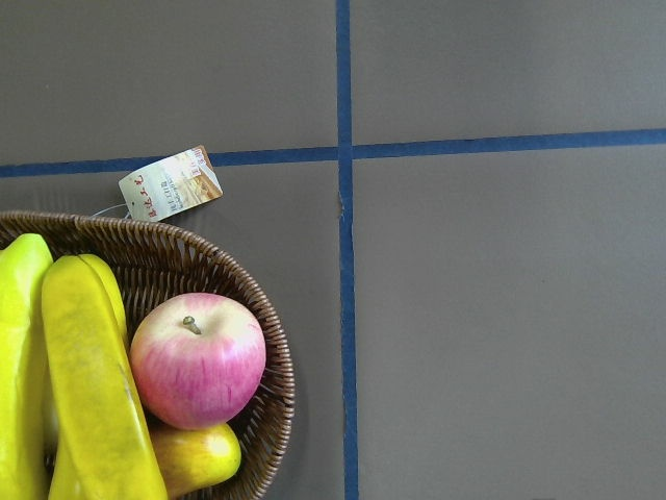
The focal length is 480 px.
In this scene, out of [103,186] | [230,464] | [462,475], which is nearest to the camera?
[230,464]

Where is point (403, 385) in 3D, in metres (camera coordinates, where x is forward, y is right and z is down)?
(0.346, 0.050, 0.099)

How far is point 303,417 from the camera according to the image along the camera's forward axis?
35.5cm

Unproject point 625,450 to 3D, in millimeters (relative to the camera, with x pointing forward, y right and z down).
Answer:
(326, 198, 137)

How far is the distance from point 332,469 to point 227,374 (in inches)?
5.08

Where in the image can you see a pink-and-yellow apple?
[198, 359]

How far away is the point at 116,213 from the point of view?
1.240 ft

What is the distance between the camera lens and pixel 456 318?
1.120 ft

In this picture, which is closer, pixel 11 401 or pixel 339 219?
pixel 11 401

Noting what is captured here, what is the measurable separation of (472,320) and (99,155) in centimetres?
31.2

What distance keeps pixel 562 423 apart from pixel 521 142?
19.7 centimetres

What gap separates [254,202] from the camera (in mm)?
362

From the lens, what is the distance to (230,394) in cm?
28.4

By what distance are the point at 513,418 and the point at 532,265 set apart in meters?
0.11

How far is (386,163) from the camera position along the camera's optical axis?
34.8 cm

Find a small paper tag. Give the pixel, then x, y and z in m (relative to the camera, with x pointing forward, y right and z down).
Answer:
(169, 185), at (0.362, -0.124, -0.047)

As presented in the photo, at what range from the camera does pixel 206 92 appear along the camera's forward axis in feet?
1.21

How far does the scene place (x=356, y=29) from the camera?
0.35m

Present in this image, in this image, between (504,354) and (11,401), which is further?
(504,354)
